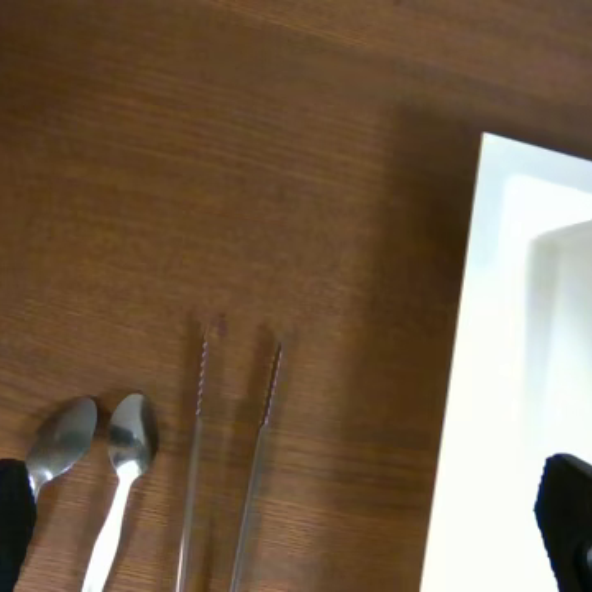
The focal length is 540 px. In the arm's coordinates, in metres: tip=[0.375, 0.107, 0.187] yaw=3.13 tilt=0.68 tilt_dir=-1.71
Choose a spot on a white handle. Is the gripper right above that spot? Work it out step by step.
White handle: pixel (107, 543)
Going straight down, the gripper lands at: (247, 439)
Error right in the picture ≈ -0.069 m
Error up in the picture ≈ -0.052 m
Picture right, in the arm's axes = (cos(yaw), sin(yaw)) = (cos(3.13), sin(3.13)) = (-1.000, 0.012)
Picture up, in the arm's axes = (-sin(yaw), cos(yaw)) = (-0.012, -1.000)
Move = error right × picture right + error up × picture up = -0.069 × (-1.000, 0.012) + (-0.052) × (-0.012, -1.000) = (0.070, 0.051) m
New position = tip + move = (0.375, 0.107) + (0.070, 0.051) = (0.445, 0.158) m
Length of the move = √(0.070² + 0.051²) = 0.087 m
Lined up (within 0.02 m)? 0.087 ≥ 0.02, so no
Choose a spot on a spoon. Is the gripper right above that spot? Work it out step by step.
Spoon: pixel (132, 426)
Going straight down, the gripper lands at: (247, 439)
Error right in the picture ≈ -0.060 m
Error up in the picture ≈ 0.005 m
Picture right, in the arm's axes = (cos(yaw), sin(yaw)) = (cos(3.13), sin(3.13)) = (-1.000, 0.012)
Picture up, in the arm's axes = (-sin(yaw), cos(yaw)) = (-0.012, -1.000)
Move = error right × picture right + error up × picture up = -0.060 × (-1.000, 0.012) + 0.005 × (-0.012, -1.000) = (0.060, -0.006) m
New position = tip + move = (0.375, 0.107) + (0.060, -0.006) = (0.435, 0.101) m
Length of the move = √(0.060² + (-0.006)²) = 0.060 m
Lined up (within 0.02 m)? 0.060 ≥ 0.02, so no
